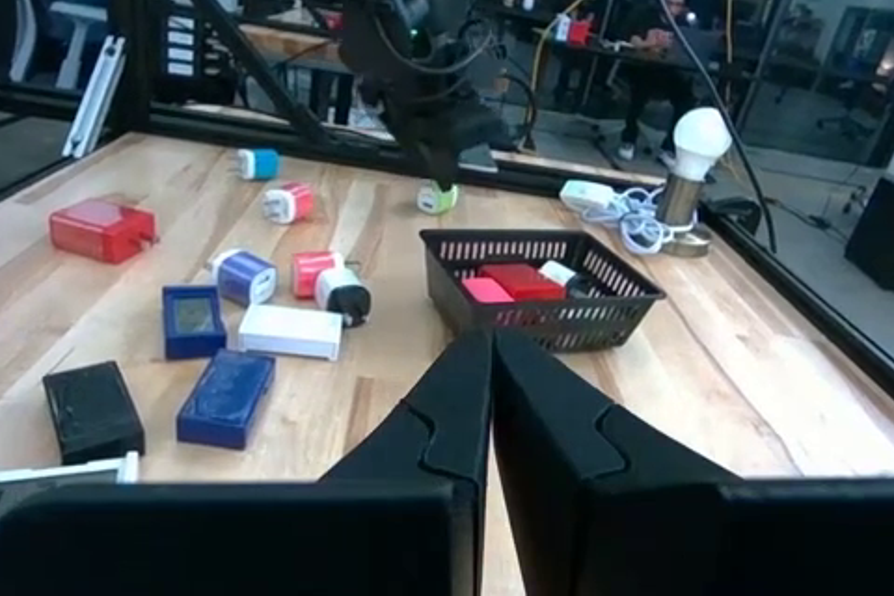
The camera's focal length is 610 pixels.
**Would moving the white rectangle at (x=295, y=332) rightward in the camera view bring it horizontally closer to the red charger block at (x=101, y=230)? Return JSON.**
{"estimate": "no"}

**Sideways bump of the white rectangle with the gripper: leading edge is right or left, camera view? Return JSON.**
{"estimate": "left"}

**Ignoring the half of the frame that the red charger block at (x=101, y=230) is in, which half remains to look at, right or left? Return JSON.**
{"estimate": "right"}

